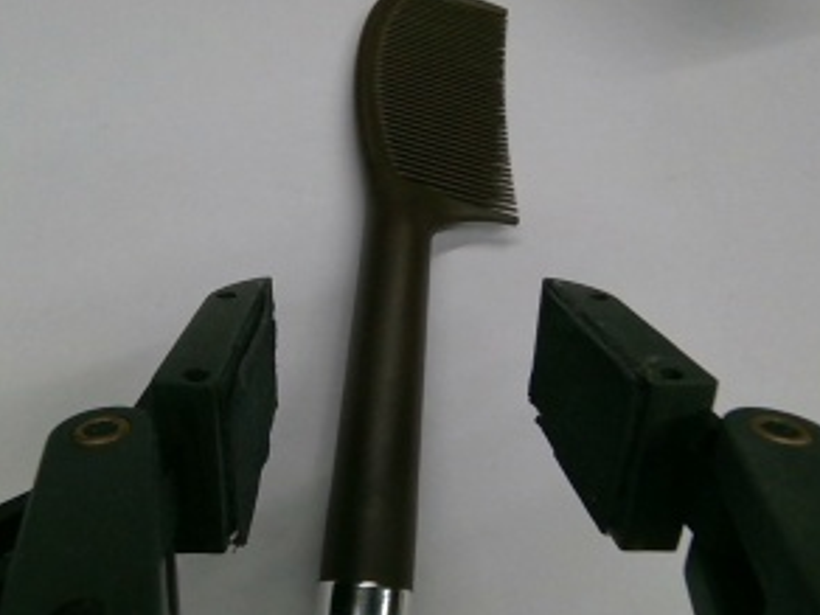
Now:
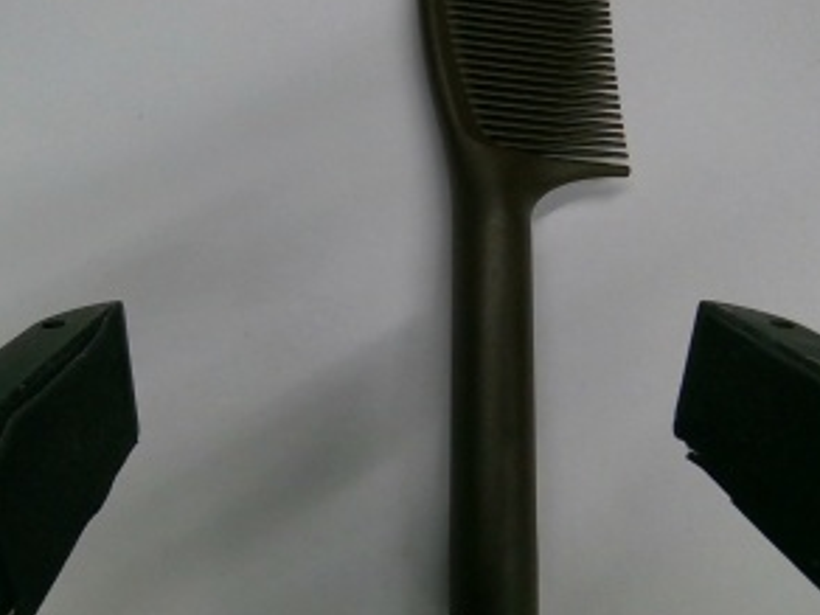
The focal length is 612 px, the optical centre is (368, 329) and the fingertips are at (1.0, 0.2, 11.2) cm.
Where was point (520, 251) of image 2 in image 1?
[419, 255]
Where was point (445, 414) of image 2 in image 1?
[339, 398]
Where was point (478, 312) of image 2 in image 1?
[377, 299]
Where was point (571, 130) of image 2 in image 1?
[471, 179]
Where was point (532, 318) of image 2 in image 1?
[427, 316]
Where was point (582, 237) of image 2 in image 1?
[479, 273]
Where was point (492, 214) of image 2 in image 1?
[399, 225]
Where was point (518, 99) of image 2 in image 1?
[427, 149]
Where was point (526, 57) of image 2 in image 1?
[436, 118]
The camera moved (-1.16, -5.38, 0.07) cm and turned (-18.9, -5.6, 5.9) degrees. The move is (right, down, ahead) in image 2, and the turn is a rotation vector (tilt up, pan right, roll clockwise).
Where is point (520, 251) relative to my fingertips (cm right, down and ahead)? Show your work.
In image 1: (419, 255)
Lens distortion: small
With the camera's turn undone = (419, 255) rotated by (18.9, 5.6, -5.9) degrees = (469, 22)
Shift in y = 22 − 251 = -229 px
Pixels from centre = 22 − 329 = -307 px
Depth = (focal length × move down − pixels from centre × move ahead) ÷ shift = (612 × (-5.38) − (-307) × 0.07) ÷ (-229) = (-3292.56 − (-21.49)) ÷ (-229) = -3271.07 ÷ (-229) = 14.3 cm
Right of the camera = (x − centre x) × depth ÷ focal length = (520 − 368) × 14.3 ÷ 612 = 3.6 cm
Down from the camera = (y − centre y) × depth ÷ focal length = (251 − 329) × 14.3 ÷ 612 = -1.8 cm
From the fingertips = (right, down, depth) − fingertips = (3.6, -1.8, 14.3) − (1.0, 0.2, 11.2) = (2.6, -2.0, 3.1) cm
Would the fingertips close on that exact spot? no
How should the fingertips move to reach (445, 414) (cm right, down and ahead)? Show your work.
In image 1: (339, 398)
Lens distortion: small
With the camera's turn undone = (339, 398) rotated by (18.9, 5.6, -5.9) degrees = (396, 193)
Shift in y = 193 − 414 = -221 px
Pixels from centre = 193 − 329 = -136 px
Depth = (focal length × move down − pixels from centre × move ahead) ÷ shift = (612 × (-5.38) − (-136) × 0.07) ÷ (-221) = (-3292.56 − (-9.52)) ÷ (-221) = -3283.04 ÷ (-221) = 14.9 cm
Right of the camera = (x − centre x) × depth ÷ focal length = (445 − 368) × 14.9 ÷ 612 = 1.9 cm
Down from the camera = (y − centre y) × depth ÷ focal length = (414 − 329) × 14.9 ÷ 612 = 2.1 cm
From the fingertips = (right, down, depth) − fingertips = (1.9, 2.1, 14.9) − (1.0, 0.2, 11.2) = (0.9, 1.9, 3.7) cm
Would the fingertips close on that exact spot? no
